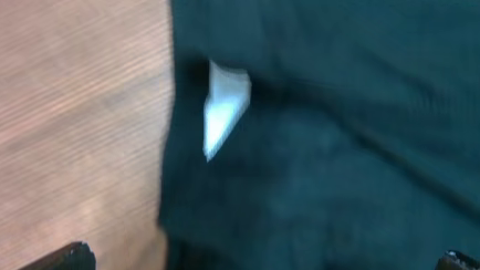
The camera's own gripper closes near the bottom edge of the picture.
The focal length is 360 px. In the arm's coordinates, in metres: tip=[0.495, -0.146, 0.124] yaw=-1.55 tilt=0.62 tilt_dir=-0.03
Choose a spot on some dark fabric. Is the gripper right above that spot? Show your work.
Dark fabric: at (421, 144)
Going straight down, the gripper lands at: (256, 224)
Gap right in the image: about 0.106 m
Gap up in the image: about 0.052 m
Image right, in the arm's axes = (cos(yaw), sin(yaw)) = (cos(-1.55), sin(-1.55)) = (0.021, -1.000)
Image up, in the arm's axes = (-sin(yaw), cos(yaw)) = (1.000, 0.021)
Move = gap right * image right + gap up * image up = 0.106 * (0.021, -1.000) + 0.052 * (1.000, 0.021) = (0.054, -0.105) m
New position = tip + move = (0.495, -0.146) + (0.054, -0.105) = (0.549, -0.251) m
Distance to move = sqrt(0.054^2 + (-0.105)^2) = 0.118 m
Lined up (within 0.02 m)? 0.118 >= 0.02, so no
